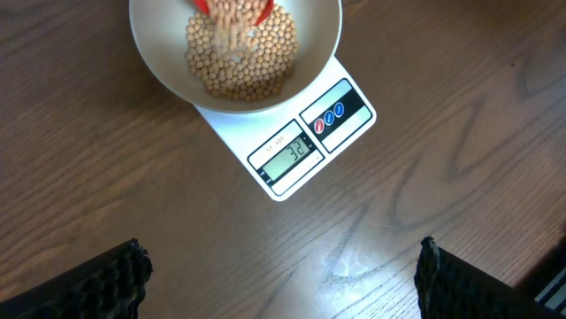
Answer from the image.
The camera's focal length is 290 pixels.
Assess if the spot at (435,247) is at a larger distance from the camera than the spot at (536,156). Nope.
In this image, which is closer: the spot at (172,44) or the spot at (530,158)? The spot at (172,44).
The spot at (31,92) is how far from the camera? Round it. Roughly 31 cm.
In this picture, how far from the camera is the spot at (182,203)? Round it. Roughly 31 cm.
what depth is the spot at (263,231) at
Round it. Roughly 32 cm.
